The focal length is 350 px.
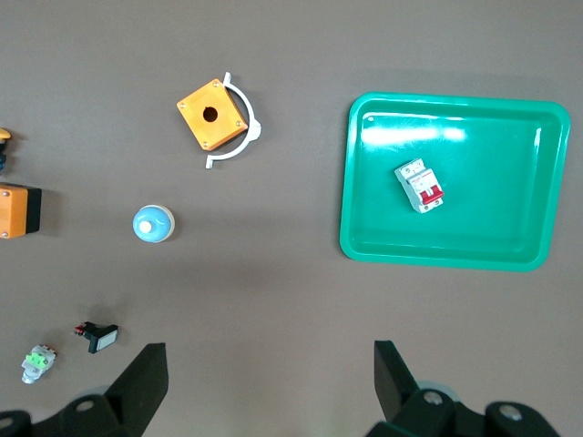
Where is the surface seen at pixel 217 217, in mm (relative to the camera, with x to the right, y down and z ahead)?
(-128, -5, 592)

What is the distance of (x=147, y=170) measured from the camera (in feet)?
1.918

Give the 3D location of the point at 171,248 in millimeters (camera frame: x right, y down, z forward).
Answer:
(-209, 50, 604)

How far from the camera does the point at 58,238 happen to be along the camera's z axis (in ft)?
2.000

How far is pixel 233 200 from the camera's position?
586mm

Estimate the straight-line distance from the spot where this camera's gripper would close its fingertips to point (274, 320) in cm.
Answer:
46.8

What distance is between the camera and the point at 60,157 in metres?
0.587

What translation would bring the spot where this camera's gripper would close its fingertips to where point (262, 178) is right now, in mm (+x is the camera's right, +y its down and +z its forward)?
(-40, -127, 415)

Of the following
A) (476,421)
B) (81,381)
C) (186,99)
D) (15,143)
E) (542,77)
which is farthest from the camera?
(81,381)

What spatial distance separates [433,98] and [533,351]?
46.7 cm

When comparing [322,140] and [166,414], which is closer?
[322,140]

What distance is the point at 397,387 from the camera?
114 mm

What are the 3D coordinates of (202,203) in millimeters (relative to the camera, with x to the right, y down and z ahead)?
(-152, -28, 589)

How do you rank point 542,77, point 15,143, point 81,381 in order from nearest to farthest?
point 542,77, point 15,143, point 81,381

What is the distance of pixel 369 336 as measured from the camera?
61.3cm

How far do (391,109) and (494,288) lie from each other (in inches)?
13.59

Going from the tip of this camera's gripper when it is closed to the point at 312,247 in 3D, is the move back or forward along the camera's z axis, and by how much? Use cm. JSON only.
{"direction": "forward", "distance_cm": 42.9}

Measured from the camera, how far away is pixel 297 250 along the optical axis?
59.5 cm

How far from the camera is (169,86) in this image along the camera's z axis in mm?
561

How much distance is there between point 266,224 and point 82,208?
318mm

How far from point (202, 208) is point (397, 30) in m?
0.416

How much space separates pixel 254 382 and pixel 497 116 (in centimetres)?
60.6

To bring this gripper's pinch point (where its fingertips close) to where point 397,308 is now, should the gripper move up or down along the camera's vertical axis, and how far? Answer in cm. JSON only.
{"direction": "down", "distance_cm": 9.2}

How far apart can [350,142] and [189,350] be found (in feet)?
1.495

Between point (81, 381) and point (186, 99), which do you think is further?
point (81, 381)

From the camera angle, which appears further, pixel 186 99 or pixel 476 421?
pixel 186 99

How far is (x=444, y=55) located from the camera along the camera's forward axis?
538 mm
